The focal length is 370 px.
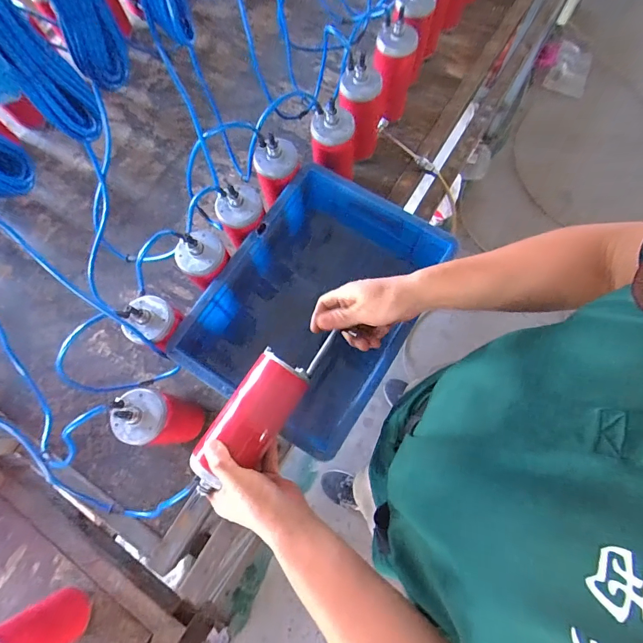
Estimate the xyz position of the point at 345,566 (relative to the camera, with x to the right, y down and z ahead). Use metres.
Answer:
(0.025, 0.262, 0.397)

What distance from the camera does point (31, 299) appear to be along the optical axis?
753 mm

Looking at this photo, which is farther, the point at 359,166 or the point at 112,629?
the point at 359,166

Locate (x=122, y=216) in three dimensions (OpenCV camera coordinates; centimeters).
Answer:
(-42.1, -22.2, 78.7)

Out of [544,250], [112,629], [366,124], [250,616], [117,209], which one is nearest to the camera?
[544,250]

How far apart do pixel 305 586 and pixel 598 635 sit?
277mm

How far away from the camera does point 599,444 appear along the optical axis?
0.702ft

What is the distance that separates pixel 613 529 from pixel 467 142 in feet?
2.69

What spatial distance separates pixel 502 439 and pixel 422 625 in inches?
8.44

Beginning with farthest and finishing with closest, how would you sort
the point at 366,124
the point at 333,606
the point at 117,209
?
the point at 366,124
the point at 117,209
the point at 333,606

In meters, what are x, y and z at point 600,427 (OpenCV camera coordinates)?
(0.163, 0.062, 0.218)

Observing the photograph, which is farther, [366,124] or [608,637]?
[366,124]

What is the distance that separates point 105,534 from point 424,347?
1114 mm

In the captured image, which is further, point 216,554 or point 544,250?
point 216,554

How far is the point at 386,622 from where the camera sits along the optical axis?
35.6 centimetres

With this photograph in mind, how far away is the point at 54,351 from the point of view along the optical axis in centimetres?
71.4

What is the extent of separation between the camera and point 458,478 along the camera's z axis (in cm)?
30.0

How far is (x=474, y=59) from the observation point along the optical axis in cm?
86.4

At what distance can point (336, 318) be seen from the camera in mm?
492

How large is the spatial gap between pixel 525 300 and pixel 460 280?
8.4 centimetres

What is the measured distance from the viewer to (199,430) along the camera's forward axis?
2.108 feet

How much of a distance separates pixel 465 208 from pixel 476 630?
1.63 meters

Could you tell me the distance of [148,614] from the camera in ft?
1.92
